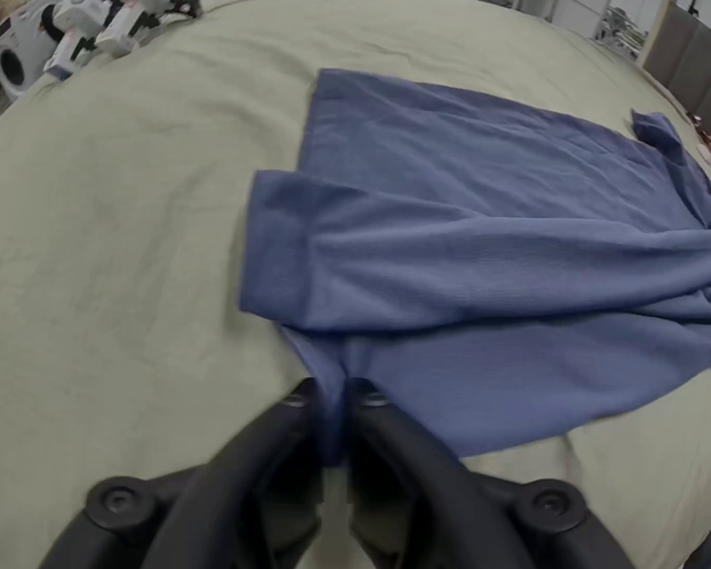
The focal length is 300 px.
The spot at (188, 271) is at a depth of 133 millimetres.
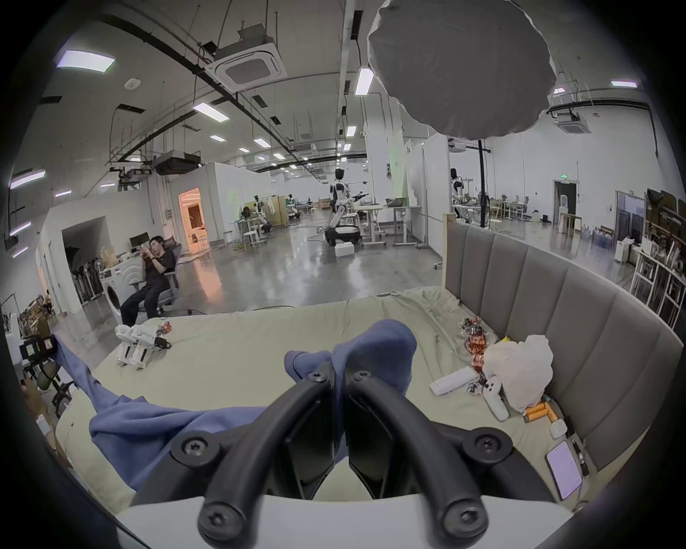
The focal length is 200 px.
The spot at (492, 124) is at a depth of 595 millimetres.
